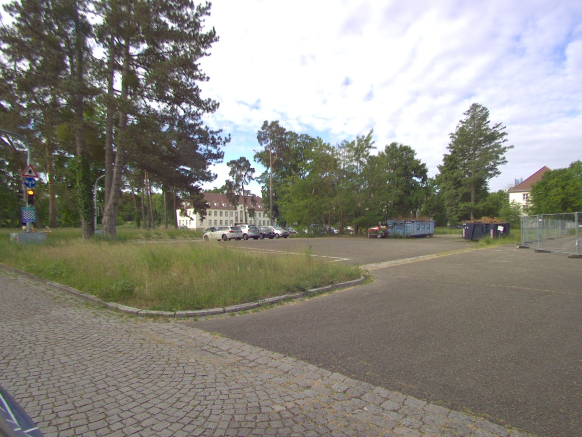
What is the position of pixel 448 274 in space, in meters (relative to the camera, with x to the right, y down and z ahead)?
(4.65, 1.62, 10.74)

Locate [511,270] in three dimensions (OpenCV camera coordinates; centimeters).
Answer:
(700, 160, 1155)

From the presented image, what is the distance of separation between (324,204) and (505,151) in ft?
207

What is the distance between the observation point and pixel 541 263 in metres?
13.7

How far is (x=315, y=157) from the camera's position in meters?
37.5

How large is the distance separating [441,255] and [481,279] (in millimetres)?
8860

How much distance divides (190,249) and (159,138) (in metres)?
11.8

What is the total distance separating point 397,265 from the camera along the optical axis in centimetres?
1353

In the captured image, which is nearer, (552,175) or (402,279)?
(402,279)

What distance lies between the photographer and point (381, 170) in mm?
36421

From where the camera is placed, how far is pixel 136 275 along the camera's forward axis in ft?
27.7

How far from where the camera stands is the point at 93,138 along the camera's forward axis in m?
22.2

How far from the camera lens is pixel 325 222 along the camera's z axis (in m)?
39.1

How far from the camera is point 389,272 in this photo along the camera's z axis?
37.5ft

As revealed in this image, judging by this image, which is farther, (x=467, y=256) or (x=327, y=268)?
(x=467, y=256)

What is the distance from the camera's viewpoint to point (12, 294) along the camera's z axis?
839cm

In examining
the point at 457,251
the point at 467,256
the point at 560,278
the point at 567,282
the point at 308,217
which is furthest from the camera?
the point at 308,217

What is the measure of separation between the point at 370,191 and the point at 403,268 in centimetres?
2446

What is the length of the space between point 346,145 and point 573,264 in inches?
1003

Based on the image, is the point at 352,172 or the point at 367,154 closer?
the point at 367,154

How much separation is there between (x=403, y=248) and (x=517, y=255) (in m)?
5.98

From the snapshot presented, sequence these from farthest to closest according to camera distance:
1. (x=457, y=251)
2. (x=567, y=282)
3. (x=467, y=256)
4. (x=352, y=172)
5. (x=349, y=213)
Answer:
(x=352, y=172) > (x=349, y=213) > (x=457, y=251) > (x=467, y=256) > (x=567, y=282)

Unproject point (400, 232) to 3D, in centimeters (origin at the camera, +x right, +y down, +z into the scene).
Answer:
(1055, 134, 3493)
